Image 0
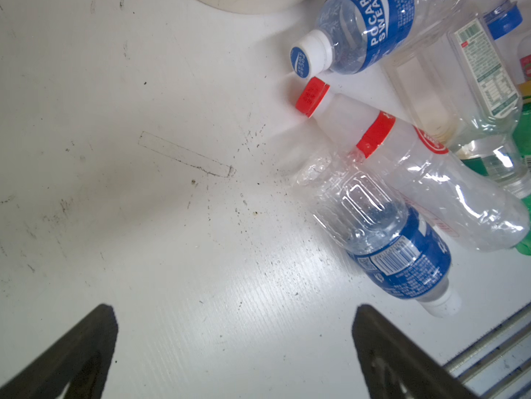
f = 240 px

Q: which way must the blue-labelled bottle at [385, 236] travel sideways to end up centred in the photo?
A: left
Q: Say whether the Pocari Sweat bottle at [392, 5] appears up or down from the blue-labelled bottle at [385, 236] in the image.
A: up
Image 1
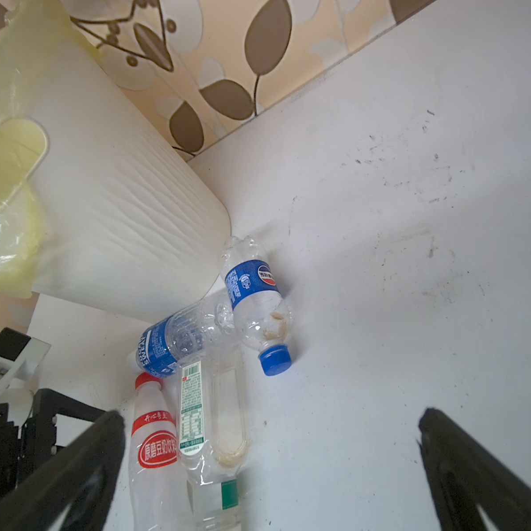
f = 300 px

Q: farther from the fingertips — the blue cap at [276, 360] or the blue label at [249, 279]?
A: the blue label
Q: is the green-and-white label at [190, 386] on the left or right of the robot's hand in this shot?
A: left
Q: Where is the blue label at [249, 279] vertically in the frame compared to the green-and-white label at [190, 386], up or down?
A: up
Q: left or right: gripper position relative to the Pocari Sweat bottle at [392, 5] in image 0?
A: left
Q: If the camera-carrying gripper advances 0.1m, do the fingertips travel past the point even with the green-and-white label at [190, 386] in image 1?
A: no
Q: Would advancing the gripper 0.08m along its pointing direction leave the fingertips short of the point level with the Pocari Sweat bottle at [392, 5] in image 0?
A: yes
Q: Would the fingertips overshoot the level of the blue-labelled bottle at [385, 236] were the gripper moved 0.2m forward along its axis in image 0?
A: yes
